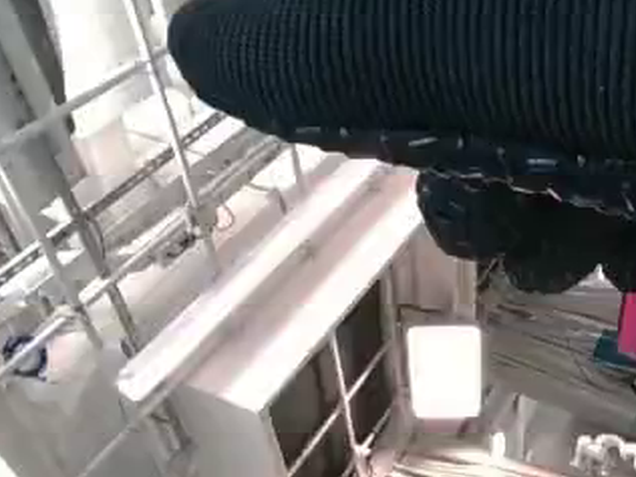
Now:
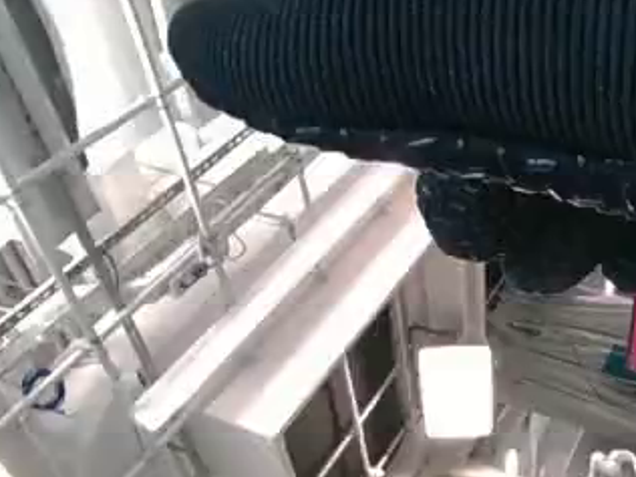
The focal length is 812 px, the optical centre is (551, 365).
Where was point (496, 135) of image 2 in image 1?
on the gripper
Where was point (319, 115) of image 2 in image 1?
on the gripper
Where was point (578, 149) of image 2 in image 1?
on the gripper
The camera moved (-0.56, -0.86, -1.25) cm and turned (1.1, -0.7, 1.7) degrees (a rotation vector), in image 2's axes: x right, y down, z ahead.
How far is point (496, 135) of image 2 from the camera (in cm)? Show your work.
Same point in image 1: it moves with the camera, so can't triangulate
Depth ~ 7.6 cm
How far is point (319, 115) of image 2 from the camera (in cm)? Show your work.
Same point in image 1: it moves with the camera, so can't triangulate
Depth ~ 8.1 cm
